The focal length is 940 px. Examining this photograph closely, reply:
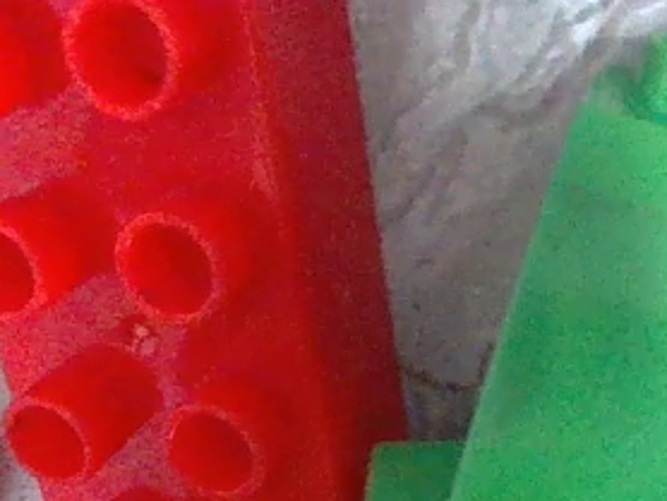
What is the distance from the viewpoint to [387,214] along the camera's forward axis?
0.296 feet

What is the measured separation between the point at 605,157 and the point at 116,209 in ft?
0.127

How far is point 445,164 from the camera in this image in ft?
0.284

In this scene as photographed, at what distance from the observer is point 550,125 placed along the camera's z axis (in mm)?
82

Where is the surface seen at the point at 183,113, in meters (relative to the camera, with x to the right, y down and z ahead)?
(-0.011, -0.010, 0.071)

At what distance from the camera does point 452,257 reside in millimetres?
90

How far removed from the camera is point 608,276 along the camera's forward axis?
0.059 metres

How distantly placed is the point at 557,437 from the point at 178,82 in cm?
3.4

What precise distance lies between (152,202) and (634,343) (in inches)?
1.53

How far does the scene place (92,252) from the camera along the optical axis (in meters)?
0.078

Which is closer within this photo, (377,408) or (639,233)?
(639,233)

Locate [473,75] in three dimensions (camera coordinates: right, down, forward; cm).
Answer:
(1.2, -1.5, 8.2)

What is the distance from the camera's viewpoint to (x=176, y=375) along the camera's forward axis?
8.2cm

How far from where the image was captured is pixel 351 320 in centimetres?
8.3

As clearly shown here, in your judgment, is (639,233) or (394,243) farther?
(394,243)

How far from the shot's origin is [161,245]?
7.3cm

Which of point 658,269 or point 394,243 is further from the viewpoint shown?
point 394,243

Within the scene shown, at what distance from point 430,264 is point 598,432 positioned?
35 mm

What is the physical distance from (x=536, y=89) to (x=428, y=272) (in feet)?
0.068

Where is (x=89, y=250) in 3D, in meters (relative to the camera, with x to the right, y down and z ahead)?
(-0.019, 0.000, 0.078)
